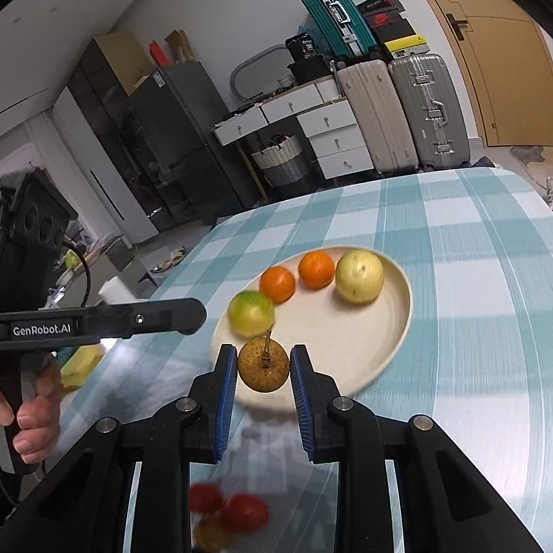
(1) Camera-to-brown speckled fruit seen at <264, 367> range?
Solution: Approximately 116 millimeters
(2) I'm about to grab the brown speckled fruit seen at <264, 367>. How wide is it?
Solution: Approximately 24 millimeters
